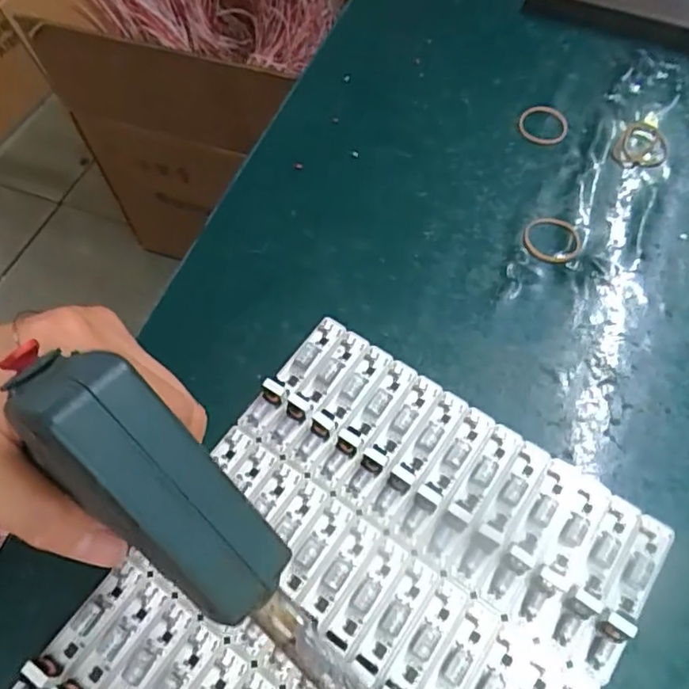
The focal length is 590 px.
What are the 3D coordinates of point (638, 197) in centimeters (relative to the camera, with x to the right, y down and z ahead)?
(17.5, -8.7, 35.1)

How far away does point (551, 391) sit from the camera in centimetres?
29.4

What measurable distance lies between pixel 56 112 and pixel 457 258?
1320 mm

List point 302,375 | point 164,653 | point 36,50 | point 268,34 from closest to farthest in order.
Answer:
point 164,653, point 302,375, point 36,50, point 268,34

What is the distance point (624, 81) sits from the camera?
39.1 cm

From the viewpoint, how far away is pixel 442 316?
317 millimetres

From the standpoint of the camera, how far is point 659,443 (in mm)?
282

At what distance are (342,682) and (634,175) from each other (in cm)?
32.1

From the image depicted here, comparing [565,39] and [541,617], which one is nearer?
[541,617]

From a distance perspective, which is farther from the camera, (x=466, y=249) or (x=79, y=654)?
(x=466, y=249)

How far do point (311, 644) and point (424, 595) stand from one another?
89 millimetres

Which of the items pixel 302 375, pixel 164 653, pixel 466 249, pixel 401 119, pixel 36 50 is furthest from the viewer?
pixel 36 50

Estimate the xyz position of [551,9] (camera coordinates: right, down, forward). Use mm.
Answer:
(145, -235, 414)

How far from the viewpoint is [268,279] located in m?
0.336

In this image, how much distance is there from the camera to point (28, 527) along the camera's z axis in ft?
0.623

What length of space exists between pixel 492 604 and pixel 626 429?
0.107 metres

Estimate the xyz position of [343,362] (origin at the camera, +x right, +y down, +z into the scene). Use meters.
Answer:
(-0.001, 0.009, 0.306)

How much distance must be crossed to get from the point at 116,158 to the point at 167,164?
132 millimetres

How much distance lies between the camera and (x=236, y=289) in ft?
1.093

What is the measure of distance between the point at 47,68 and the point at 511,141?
78.7 centimetres

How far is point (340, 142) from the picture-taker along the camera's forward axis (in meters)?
0.381

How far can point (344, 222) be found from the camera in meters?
0.352

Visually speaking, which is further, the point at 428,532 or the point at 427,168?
the point at 427,168
